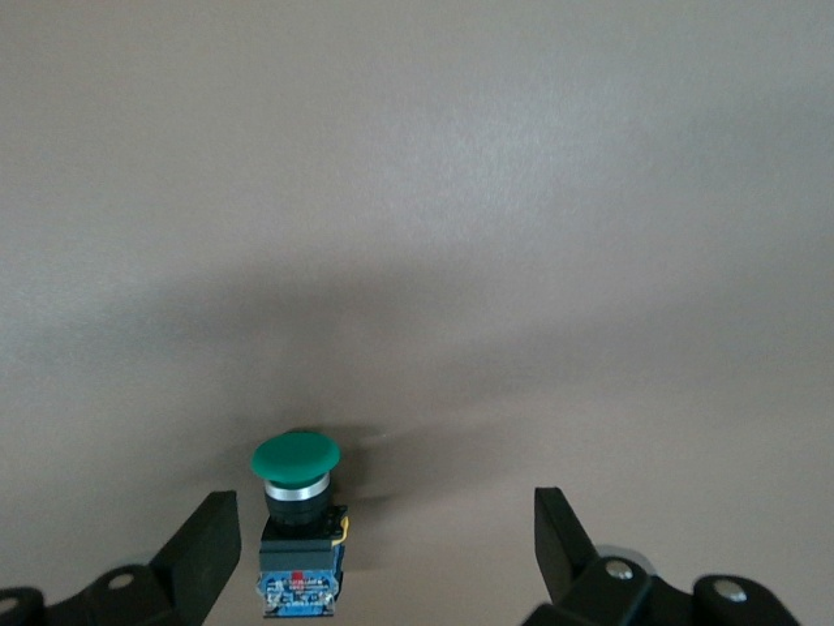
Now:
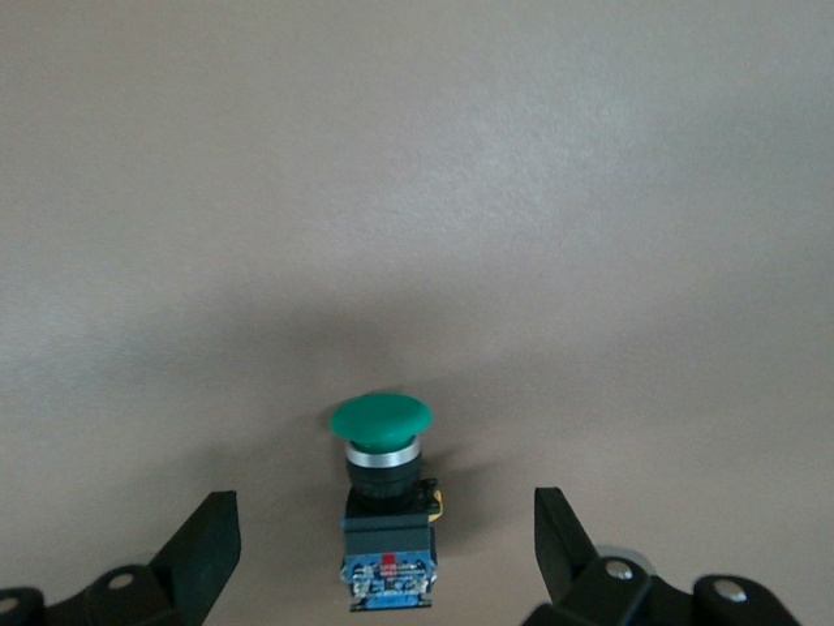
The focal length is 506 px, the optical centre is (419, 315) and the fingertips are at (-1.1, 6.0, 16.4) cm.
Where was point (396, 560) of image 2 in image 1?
[304, 576]
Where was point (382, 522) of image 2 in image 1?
[292, 545]
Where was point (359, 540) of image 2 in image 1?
[272, 559]
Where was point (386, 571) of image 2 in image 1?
[294, 586]
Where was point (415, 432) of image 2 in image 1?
[324, 470]
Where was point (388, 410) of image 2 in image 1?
[302, 450]
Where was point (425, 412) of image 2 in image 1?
[334, 451]
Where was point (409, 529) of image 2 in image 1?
[315, 552]
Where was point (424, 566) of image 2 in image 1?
[327, 582]
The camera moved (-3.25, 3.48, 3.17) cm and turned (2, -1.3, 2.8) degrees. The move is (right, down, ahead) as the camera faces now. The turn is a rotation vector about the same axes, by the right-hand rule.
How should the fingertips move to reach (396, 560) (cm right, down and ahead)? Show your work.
Match in image 1: (304, 576)
Lens distortion: small
With the camera's turn undone = (304, 576) rotated by (-2, 1.3, -2.8) degrees = (327, 603)
Disparity in x = 327 − 396 = -69 px
Pixels from centre = 327 − 419 = -92 px
Depth = (focal length × move right − pixels from centre × move ahead) / disparity = (506 × (-3.25) − (-92) × 3.17) / (-69) = (-1644.5 − (-291.64)) / (-69) = -1352.86 / (-69) = 19.6 cm
Right of the camera = (x − centre x) × depth / focal length = (396 − 419) × 19.6 / 506 = -0.9 cm
Down from the camera = (y − centre y) × depth / focal length = (560 − 315) × 19.6 / 506 = 9.5 cm
Offset = (right, down, depth) − fingertips = (-0.9, 9.5, 19.6) − (-1.1, 6.0, 16.4) = (0.2, 3.5, 3.2) cm
Between the fingers? no
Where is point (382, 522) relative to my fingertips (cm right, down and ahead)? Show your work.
Match in image 1: (292, 545)
Lens distortion: small
With the camera's turn undone = (292, 545) rotated by (-2, 1.3, -2.8) degrees = (314, 571)
Disparity in x = 314 − 382 = -68 px
Pixels from centre = 314 − 419 = -105 px
Depth = (focal length × move right − pixels from centre × move ahead) / disparity = (506 × (-3.25) − (-105) × 3.17) / (-68) = (-1644.5 − (-332.85)) / (-68) = -1311.65 / (-68) = 19.3 cm
Right of the camera = (x − centre x) × depth / focal length = (382 − 419) × 19.3 / 506 = -1.4 cm
Down from the camera = (y − centre y) × depth / focal length = (522 − 315) × 19.3 / 506 = 7.9 cm
Offset = (right, down, depth) − fingertips = (-1.4, 7.9, 19.3) − (-1.1, 6.0, 16.4) = (-0.3, 1.9, 2.9) cm
Between the fingers? no
